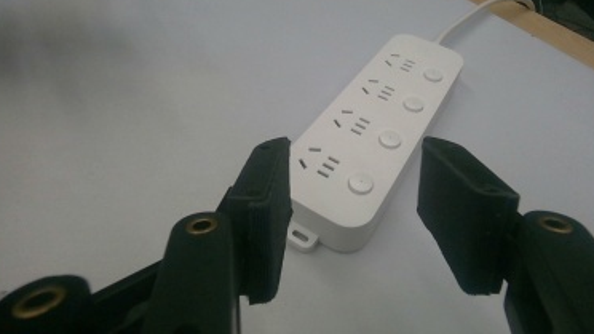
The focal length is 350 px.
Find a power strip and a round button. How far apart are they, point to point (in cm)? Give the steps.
Power strip: at (352, 152), depth ≈ 22.1 cm
Round button: at (361, 182), depth ≈ 20.4 cm
Difference in the image plane ≈ 1.8 cm
Depth difference = 22.1 - 20.4 = 1.7 cm
Straight-line distance = √(difference in the image plane² + depth difference²) = √(1.8² + 1.7²) = 2.5 cm
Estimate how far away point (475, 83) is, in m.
0.326
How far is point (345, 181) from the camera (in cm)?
20.6
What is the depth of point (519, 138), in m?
0.284
